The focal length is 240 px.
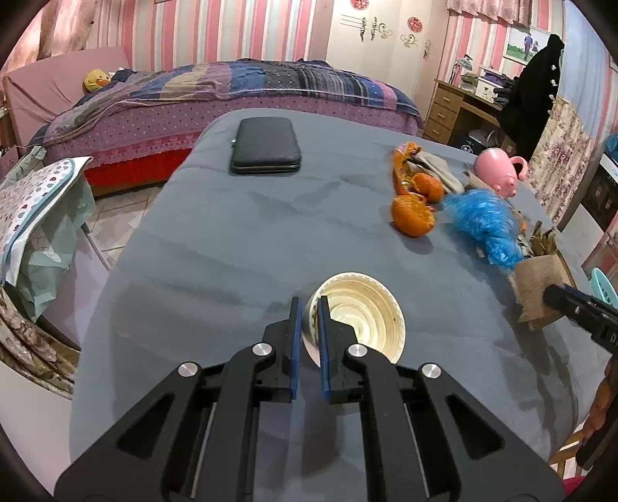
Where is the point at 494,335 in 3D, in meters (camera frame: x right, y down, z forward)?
(0.151, 0.073, 0.139)

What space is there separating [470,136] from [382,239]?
2.466 m

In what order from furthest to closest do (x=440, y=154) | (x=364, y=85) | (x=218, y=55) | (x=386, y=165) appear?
(x=218, y=55), (x=364, y=85), (x=440, y=154), (x=386, y=165)

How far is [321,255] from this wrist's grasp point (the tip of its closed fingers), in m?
0.055

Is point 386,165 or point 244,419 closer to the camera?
point 244,419

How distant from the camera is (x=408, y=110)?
3.531ft

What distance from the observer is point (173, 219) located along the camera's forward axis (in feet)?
0.608

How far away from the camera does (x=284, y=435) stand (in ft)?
0.304

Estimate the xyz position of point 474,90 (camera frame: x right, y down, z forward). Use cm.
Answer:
(176.3, -165.2, 165.5)

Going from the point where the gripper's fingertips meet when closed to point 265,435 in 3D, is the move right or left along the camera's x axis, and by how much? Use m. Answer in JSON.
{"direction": "left", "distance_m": 0.022}

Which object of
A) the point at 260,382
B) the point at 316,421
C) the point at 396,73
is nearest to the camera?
the point at 260,382

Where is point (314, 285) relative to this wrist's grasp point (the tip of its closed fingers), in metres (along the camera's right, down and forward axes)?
(0.004, -0.008, 0.029)

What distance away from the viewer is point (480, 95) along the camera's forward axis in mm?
1604

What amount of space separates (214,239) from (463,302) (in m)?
0.205

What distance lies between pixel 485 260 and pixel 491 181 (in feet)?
0.648

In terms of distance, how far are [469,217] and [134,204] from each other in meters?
1.285

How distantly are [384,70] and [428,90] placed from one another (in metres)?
0.749

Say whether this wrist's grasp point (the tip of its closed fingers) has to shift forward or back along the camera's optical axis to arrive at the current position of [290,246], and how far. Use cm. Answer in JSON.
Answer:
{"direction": "forward", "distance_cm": 4.9}

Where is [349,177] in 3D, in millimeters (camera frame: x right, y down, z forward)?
(46, -76, 259)

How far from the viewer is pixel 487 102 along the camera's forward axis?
134.8cm

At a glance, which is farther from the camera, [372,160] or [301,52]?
[301,52]

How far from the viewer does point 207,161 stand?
0.854 ft

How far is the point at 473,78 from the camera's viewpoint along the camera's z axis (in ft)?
5.308

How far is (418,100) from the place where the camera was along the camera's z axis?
2.419m

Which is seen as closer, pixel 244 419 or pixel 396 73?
pixel 244 419

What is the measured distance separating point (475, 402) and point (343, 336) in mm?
58

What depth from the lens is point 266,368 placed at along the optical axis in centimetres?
7.3
